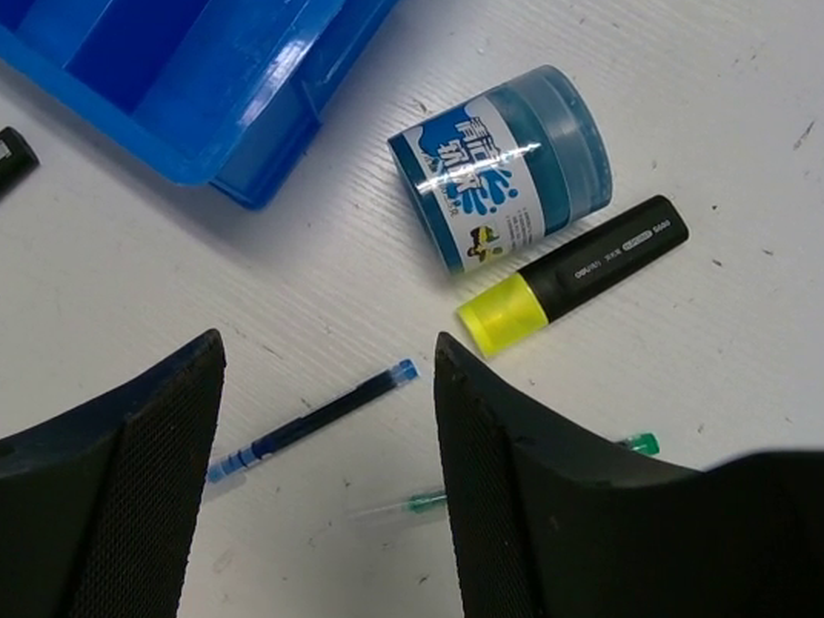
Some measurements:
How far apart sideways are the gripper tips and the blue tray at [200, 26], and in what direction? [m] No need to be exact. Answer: Left 0.07 m
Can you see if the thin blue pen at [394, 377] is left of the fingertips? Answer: No
